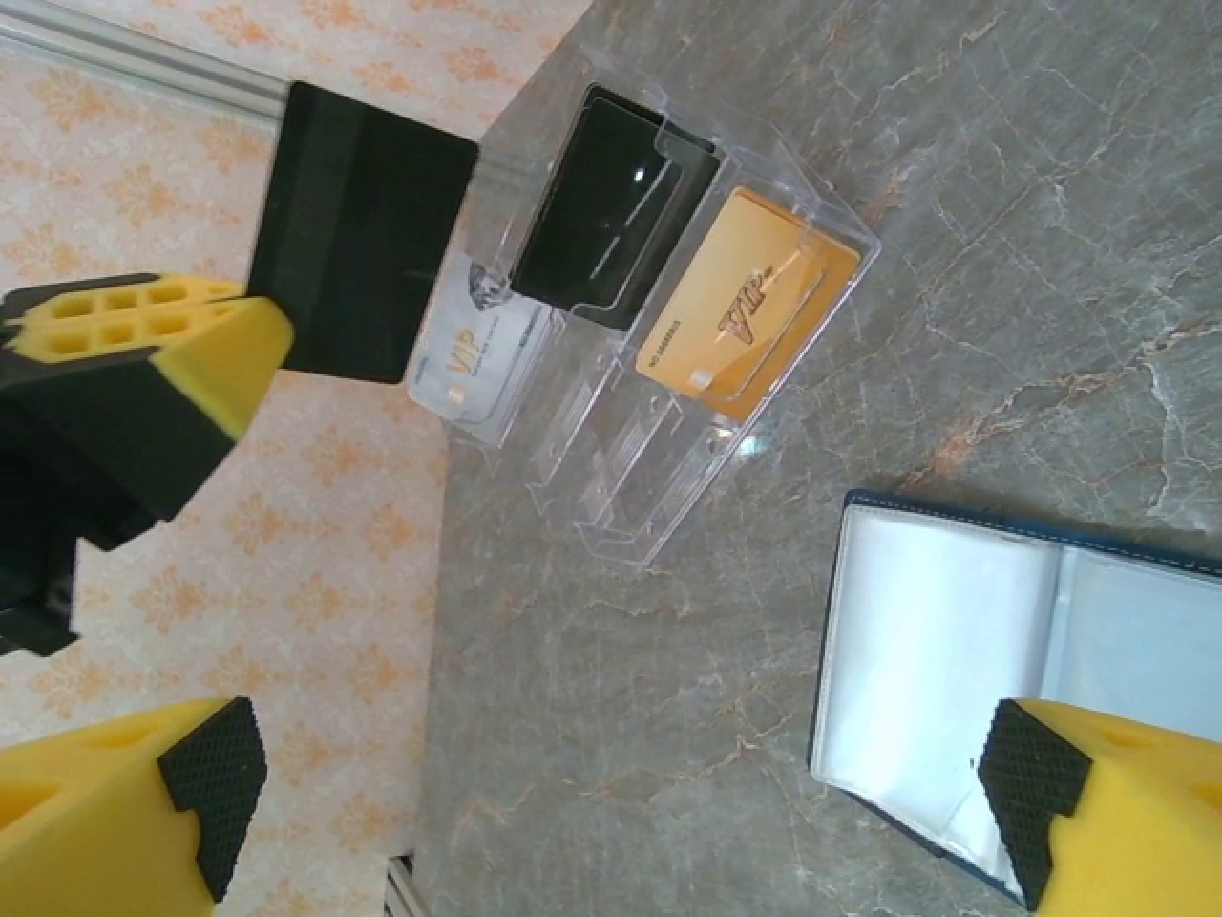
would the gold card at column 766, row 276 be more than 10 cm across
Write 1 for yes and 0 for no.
0
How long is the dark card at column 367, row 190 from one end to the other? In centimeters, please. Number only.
8.1
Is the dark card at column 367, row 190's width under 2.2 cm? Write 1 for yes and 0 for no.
0
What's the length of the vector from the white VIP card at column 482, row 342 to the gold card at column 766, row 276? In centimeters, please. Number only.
14.8
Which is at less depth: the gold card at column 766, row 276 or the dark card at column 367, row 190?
dark card
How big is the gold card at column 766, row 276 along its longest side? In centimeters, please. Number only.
8.6
